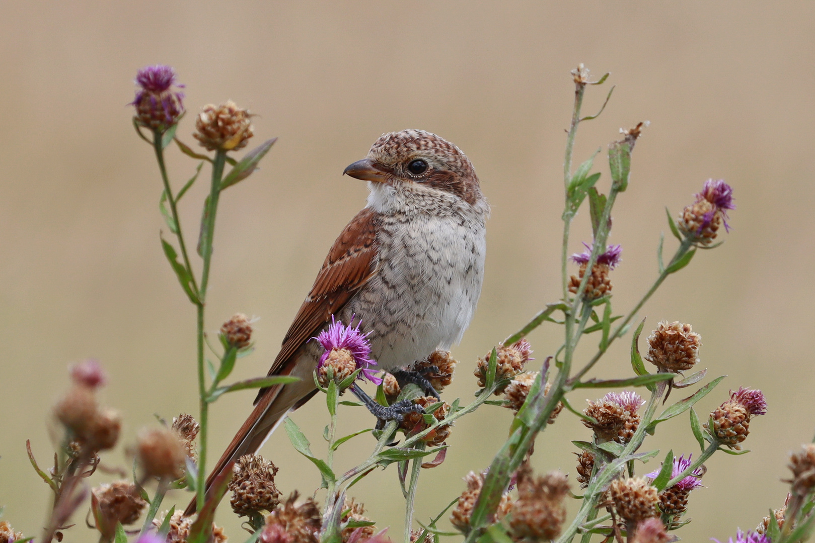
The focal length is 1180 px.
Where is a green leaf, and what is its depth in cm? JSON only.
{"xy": [625, 381], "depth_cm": 41.9}
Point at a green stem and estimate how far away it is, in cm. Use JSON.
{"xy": [201, 331], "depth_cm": 39.2}
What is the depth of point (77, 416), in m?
0.362
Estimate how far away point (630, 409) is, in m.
0.494
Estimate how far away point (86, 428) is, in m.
0.363
